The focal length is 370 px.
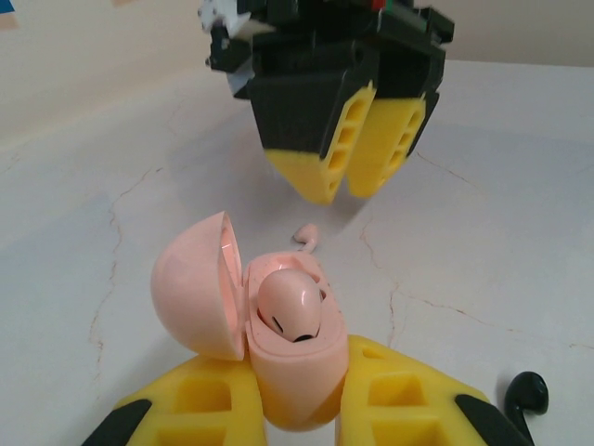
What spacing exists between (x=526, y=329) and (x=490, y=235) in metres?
0.070

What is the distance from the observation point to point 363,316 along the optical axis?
191 millimetres

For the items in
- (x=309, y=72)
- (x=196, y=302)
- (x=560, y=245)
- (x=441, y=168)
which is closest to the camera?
(x=196, y=302)

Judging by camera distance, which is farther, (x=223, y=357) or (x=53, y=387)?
(x=53, y=387)

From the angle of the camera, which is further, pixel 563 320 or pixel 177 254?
pixel 563 320

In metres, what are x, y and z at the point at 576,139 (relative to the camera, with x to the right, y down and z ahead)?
(0.239, -0.069, 0.309)

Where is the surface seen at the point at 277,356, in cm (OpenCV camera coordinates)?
(-0.4, 2.5, 6.6)

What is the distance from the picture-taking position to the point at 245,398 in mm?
63

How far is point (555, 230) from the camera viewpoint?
225 millimetres

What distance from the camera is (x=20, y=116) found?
18.02 inches

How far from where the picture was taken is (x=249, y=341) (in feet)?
0.229

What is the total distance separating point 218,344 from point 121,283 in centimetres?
19.1

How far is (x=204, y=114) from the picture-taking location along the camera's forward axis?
450 millimetres

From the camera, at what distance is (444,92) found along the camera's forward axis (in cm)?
42.6

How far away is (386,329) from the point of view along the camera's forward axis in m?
0.183

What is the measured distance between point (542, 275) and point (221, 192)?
0.229m

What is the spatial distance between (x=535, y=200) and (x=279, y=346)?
252 mm

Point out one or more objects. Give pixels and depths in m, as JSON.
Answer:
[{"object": "pink case", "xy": [287, 380], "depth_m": 0.066}, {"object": "black earbud", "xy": [528, 393], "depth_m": 0.141}]
